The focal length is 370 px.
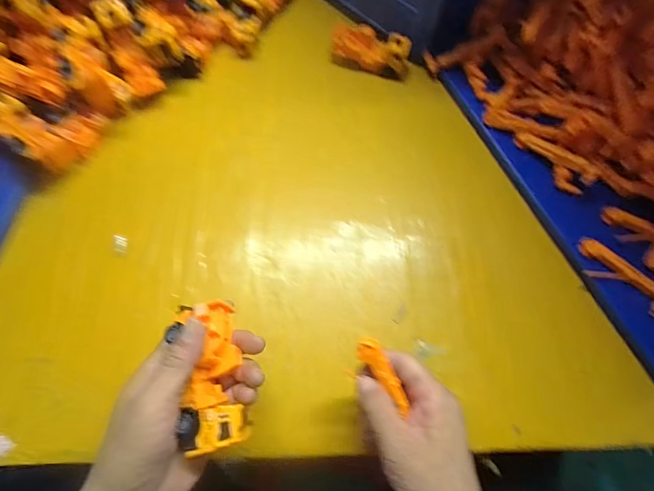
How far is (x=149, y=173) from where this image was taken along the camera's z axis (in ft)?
1.428

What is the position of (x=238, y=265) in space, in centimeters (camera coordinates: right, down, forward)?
(-9.6, 2.2, 40.1)

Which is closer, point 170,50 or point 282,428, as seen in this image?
point 282,428

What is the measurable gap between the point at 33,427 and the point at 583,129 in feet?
2.099

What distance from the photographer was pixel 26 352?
350 millimetres

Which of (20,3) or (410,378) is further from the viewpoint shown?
(20,3)

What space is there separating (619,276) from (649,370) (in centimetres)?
9.7

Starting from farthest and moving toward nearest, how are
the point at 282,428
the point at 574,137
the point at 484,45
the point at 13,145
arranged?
1. the point at 484,45
2. the point at 574,137
3. the point at 13,145
4. the point at 282,428

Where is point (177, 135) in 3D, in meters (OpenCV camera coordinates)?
(-0.186, -0.136, 0.460)

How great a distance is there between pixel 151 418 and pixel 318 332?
0.179 meters

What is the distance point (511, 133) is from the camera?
1.546ft

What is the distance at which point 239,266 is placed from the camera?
1.316 ft

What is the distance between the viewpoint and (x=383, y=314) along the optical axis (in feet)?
1.282

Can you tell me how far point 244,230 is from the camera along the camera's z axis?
0.419 m

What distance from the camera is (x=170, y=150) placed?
0.451 meters

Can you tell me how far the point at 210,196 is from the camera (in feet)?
1.431

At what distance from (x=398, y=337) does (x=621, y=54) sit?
0.403 m

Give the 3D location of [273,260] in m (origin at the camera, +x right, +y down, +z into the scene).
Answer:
(-0.059, 0.016, 0.405)

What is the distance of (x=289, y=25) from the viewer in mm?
545

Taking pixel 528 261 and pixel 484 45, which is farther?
pixel 484 45

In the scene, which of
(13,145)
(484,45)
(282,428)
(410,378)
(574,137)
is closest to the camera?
(410,378)

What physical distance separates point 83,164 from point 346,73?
1.151 ft

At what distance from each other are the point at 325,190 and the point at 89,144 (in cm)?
27.7
